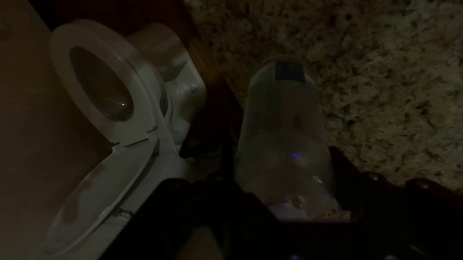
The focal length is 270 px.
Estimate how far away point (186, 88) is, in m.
1.36
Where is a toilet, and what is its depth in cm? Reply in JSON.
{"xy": [134, 84], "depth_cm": 93.2}
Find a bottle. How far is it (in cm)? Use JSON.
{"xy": [283, 172], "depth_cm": 12.9}
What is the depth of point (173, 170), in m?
0.97
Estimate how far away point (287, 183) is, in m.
0.13
